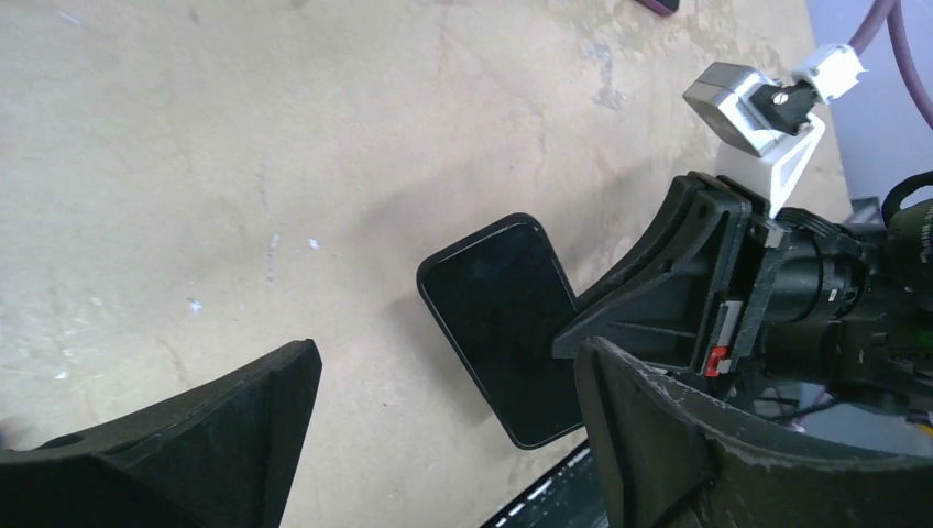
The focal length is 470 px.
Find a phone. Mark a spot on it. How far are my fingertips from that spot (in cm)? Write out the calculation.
Where the fingertips would meet: pixel (448, 348), depth ≈ 14.8 cm
Phone: pixel (494, 286), depth ≈ 25.8 cm
Forward = object depth - fingertip depth = 25.8 - 14.8 = 11.0 cm
Right of the fingertips ≈ 1.9 cm
Down from the fingertips ≈ -1.5 cm
Straight-line distance = sqrt(forward^2 + right^2 + down^2) = sqrt(11.0^2 + 1.9^2 + (-1.5)^2) = 11.3 cm
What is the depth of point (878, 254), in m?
0.238
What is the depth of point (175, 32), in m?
0.247
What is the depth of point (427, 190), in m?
0.316
